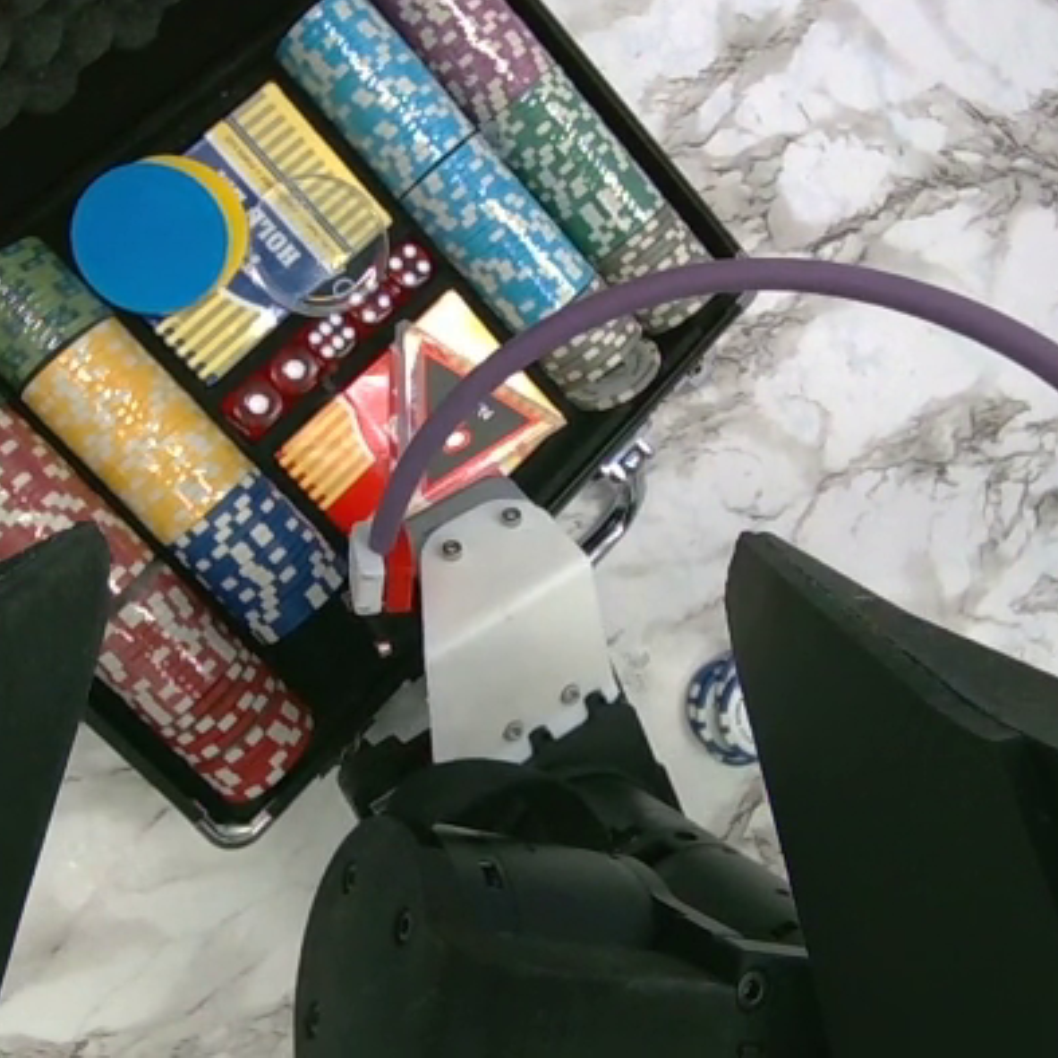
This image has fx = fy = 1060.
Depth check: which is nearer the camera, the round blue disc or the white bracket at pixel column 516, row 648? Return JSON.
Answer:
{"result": "white bracket"}
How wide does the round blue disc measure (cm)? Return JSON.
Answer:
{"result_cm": 5.0}
